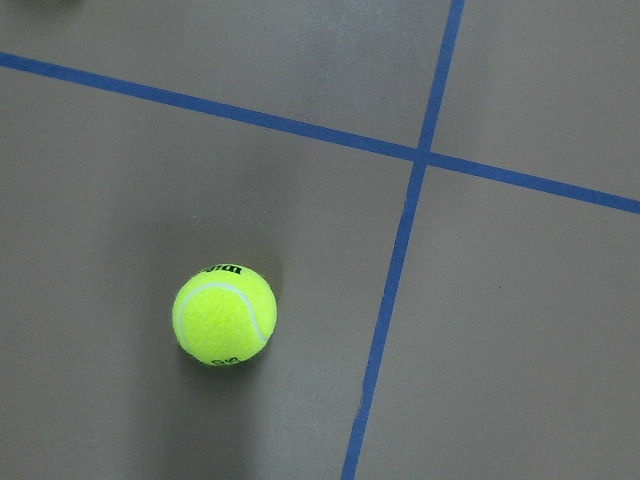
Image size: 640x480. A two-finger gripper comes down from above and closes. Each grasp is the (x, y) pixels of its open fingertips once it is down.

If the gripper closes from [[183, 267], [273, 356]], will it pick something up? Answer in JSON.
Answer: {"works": true}

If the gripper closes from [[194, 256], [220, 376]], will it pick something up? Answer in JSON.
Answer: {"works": true}

